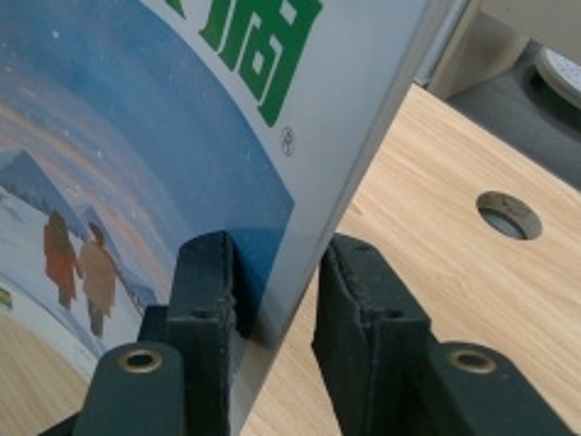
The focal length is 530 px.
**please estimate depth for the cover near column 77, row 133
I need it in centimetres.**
13.6 cm.

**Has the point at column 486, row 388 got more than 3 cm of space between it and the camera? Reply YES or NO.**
YES.

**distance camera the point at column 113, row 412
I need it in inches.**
2.3 in.

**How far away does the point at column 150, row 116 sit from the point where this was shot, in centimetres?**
10.2 cm.

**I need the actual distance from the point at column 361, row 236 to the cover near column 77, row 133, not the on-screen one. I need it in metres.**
0.243 m.

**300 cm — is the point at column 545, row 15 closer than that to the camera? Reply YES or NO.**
YES.

